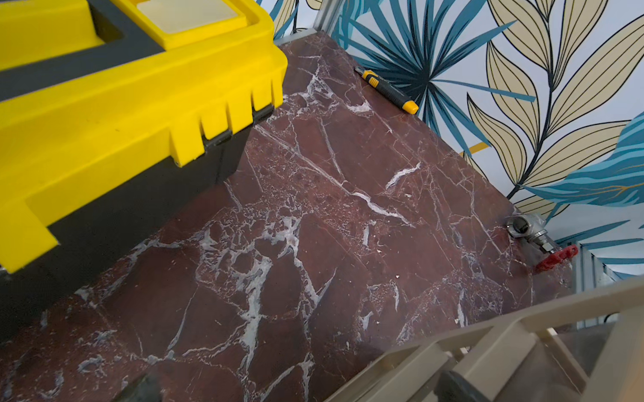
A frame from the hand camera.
Kindly provide the distance between the red handle at <557, 258> and the yellow utility knife at <387, 91>. Roughly is fine.

43 cm

Give me the depth of the red handle at <557, 258>. Roughly is fine.

54 cm

How far apart, point to point, are the spot at pixel <37, 70> and the spot at pixel <358, 89>? Roughly is fine.

55 cm

How far is the spot at pixel <371, 8> located from the spot at pixel <389, 167>? Roughly is fine.

37 cm

